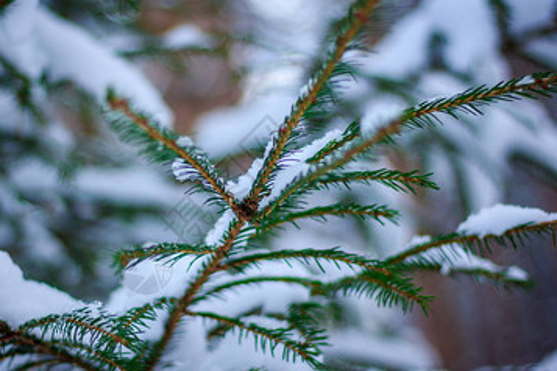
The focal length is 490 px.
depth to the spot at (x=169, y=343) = 40.3 centimetres
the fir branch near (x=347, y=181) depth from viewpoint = 29.7 centimetres
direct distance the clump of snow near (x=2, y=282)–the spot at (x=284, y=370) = 23.0 centimetres
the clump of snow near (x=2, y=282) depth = 35.7 centimetres
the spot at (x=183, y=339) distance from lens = 41.3 centimetres
